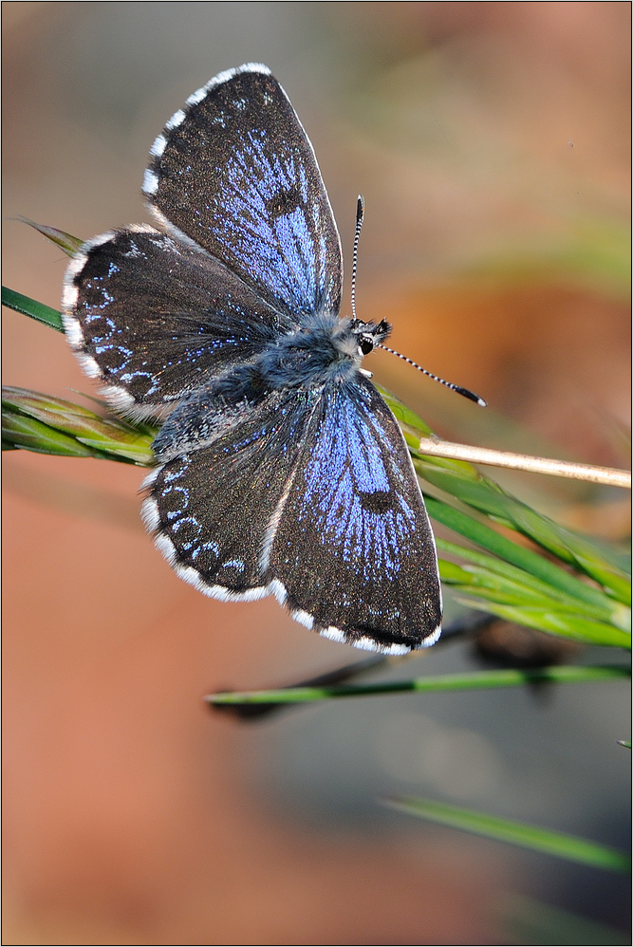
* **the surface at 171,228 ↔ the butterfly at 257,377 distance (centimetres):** 0.8
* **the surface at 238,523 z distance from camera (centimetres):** 3.4
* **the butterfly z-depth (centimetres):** 3.6
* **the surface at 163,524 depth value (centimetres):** 3.2
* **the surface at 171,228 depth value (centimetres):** 3.6
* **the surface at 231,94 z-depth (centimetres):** 3.4
